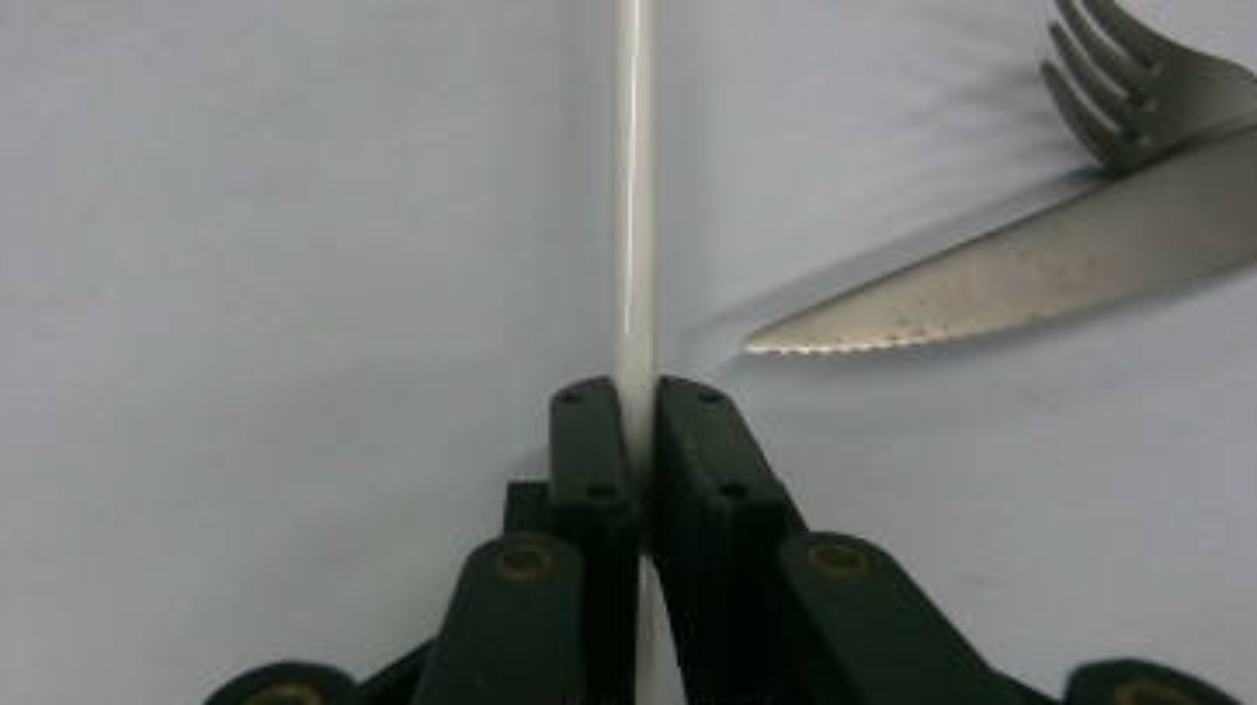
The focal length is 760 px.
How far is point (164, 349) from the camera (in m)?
0.118
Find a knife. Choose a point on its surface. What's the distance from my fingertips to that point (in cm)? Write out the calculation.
Where the fingertips would meet: pixel (636, 439), depth ≈ 11.4 cm
Knife: pixel (1189, 220), depth ≈ 11.8 cm
Forward = object depth − fingertip depth = 11.8 − 11.4 = 0.4 cm
Right of the fingertips ≈ 8.8 cm
Down from the fingertips ≈ -3.4 cm
Total distance = √(forward² + right² + down²) = √(0.4² + 8.8² + (-3.4)²) = 9.4 cm
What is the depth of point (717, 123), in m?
0.122
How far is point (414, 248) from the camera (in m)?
0.120
